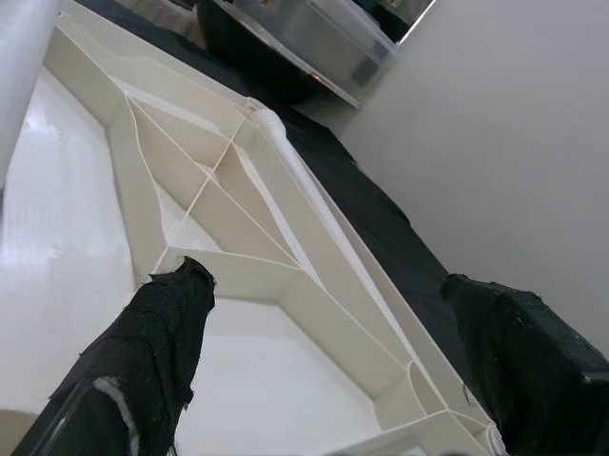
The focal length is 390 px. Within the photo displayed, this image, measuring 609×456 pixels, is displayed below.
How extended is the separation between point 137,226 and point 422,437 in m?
0.18

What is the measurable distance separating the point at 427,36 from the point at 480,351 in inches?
33.94

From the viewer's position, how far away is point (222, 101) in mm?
384

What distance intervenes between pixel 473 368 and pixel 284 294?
161 mm

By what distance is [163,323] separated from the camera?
2.82 inches

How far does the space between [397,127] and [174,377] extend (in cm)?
80.6

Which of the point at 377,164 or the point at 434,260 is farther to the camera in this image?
the point at 377,164

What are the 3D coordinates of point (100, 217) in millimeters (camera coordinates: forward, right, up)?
(188, -103, 5)

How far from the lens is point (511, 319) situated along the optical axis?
77mm

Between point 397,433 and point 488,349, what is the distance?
124mm

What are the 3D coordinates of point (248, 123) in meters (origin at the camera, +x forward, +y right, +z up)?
(0.399, -0.064, 0.109)

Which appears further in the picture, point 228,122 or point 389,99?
point 389,99

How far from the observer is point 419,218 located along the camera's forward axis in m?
0.76

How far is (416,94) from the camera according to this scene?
2.636 feet

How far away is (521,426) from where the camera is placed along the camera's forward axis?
0.07 meters

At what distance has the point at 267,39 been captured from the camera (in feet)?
2.41

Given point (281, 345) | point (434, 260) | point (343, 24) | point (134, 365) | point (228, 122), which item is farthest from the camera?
point (343, 24)

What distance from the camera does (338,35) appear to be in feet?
2.68

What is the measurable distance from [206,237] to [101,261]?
0.281 feet

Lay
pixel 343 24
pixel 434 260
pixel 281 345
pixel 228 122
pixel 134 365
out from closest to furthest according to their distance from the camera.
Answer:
pixel 134 365, pixel 281 345, pixel 228 122, pixel 434 260, pixel 343 24

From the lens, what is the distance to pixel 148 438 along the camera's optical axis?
66mm

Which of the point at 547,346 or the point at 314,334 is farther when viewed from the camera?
the point at 314,334

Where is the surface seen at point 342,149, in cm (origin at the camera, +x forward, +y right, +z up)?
(84.5, 6.8, 17.1)
